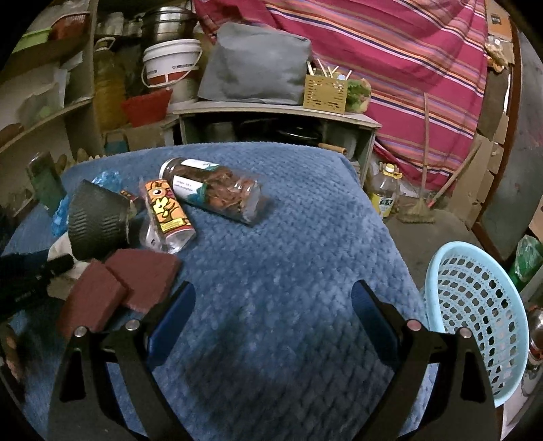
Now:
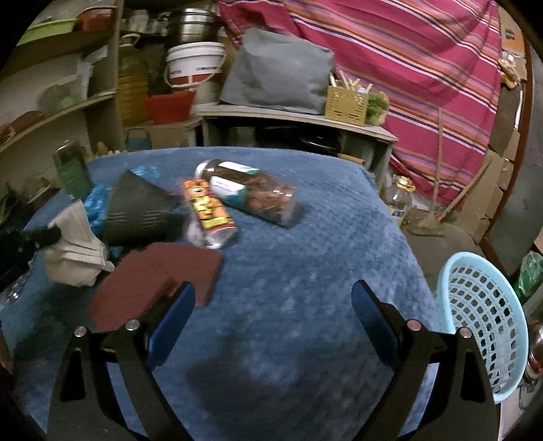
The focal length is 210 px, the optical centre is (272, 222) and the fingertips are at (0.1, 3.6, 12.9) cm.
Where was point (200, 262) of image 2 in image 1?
[157, 268]
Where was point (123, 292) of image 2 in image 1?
[85, 302]
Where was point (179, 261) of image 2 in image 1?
[138, 268]
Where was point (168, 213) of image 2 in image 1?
[133, 217]
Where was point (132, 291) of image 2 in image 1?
[92, 301]
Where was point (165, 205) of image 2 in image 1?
[123, 211]
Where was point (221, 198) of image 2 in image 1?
[183, 198]
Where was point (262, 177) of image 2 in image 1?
[223, 173]
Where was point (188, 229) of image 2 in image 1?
[147, 233]
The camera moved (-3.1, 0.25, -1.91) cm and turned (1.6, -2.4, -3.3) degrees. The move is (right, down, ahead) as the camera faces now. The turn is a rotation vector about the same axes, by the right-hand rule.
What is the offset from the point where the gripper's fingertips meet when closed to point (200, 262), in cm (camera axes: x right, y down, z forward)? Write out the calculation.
Same point in image 1: (157, 268)
Lens distortion: too large to triangulate
Depth by eye ~ 18.6 cm
Right of the camera ~ -6.8 cm
Down from the camera ~ 3.7 cm
From the fingertips = (right, down, depth) - fingertips = (-6.8, 3.7, 18.6) - (0.1, 3.6, 12.9) = (-6.9, 0.1, 5.7) cm
Between the fingers? no
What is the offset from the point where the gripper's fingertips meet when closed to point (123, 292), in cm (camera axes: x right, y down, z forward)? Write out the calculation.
Same point in image 1: (85, 302)
Lens distortion: too large to triangulate
Depth by eye ~ 13.5 cm
Right of the camera ~ -12.5 cm
Down from the camera ~ 5.8 cm
From the fingertips = (right, down, depth) - fingertips = (-12.5, 5.8, 13.5) - (0.1, 3.6, 12.9) = (-12.6, 2.2, 0.6) cm
Between the fingers? no
